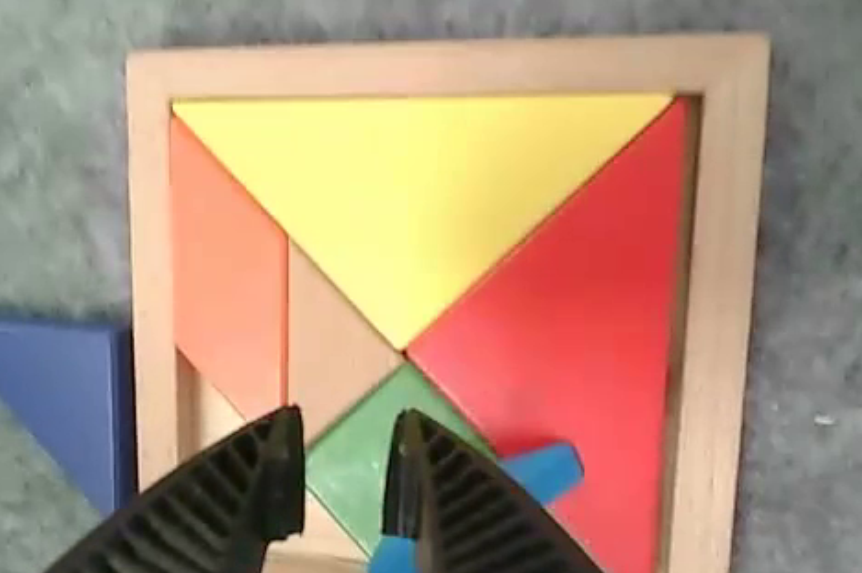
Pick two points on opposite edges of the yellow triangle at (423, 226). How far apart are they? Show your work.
True size ≈ 4.7 cm
Edges: (422, 98), (425, 328)
Size in pixels = √((425 − 422)² + (328 − 98)²) = 230 px
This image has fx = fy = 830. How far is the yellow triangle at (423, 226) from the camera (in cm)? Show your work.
Distance from the camera = focal length × true size ÷ size in pixels = 830 × 4.7 ÷ 230 = 17.0 cm
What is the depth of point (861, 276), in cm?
15.6
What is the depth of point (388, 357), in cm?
17.7
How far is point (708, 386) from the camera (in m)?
0.161
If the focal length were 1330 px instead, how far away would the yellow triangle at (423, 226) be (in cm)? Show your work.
Distance from the camera = focal length × true size ÷ size in pixels = 1330 × 4.7 ÷ 230 = 27.2 cm
